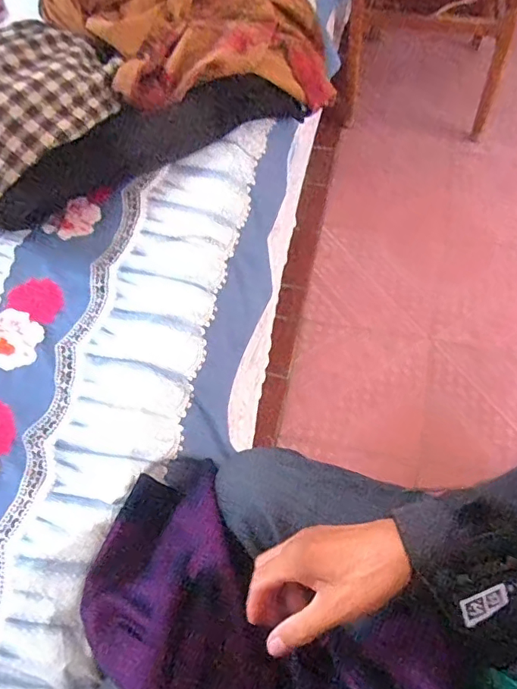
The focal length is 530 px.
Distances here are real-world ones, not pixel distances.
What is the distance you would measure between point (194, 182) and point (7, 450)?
18.14 inches

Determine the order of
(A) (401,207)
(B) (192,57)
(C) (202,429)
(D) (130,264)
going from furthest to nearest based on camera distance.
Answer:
1. (A) (401,207)
2. (B) (192,57)
3. (D) (130,264)
4. (C) (202,429)

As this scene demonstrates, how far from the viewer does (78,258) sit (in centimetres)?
76.2

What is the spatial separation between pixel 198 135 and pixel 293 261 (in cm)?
54.9

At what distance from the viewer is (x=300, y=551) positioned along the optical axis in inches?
15.00

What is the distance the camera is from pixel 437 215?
4.645 feet

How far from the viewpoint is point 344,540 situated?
0.380 meters

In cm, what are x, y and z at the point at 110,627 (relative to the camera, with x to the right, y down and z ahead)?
(-13.8, 26.4, 46.7)

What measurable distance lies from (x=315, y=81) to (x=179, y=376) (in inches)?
24.73

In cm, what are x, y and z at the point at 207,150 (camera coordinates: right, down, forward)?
(-7.6, -28.9, 86.0)

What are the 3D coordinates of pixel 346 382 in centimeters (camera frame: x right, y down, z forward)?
(19.7, 8.9, 118.4)

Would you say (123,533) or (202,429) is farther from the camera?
(202,429)

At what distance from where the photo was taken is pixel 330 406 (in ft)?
3.812

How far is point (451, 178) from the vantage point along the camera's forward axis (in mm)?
1457

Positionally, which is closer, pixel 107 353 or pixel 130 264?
pixel 107 353

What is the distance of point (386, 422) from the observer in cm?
113.9

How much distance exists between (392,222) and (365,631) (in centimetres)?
118.4

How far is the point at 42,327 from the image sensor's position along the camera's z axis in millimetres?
702

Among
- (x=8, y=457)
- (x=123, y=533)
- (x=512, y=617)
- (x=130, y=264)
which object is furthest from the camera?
(x=130, y=264)

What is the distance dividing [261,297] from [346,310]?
0.487 meters

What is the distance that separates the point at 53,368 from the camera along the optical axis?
0.676 m

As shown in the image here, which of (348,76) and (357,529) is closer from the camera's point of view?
(357,529)

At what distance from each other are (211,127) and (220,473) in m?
0.546
